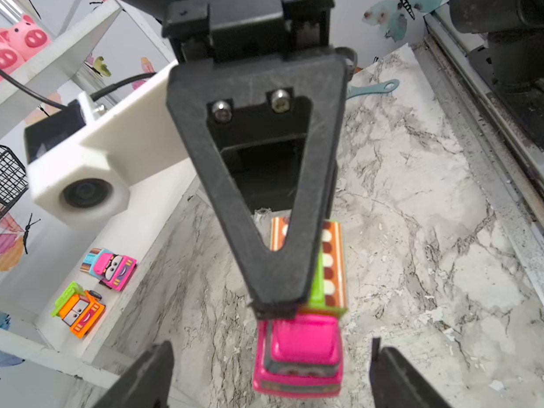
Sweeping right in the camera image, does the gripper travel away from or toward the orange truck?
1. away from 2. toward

1. away from

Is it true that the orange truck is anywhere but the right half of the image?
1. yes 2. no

1. yes

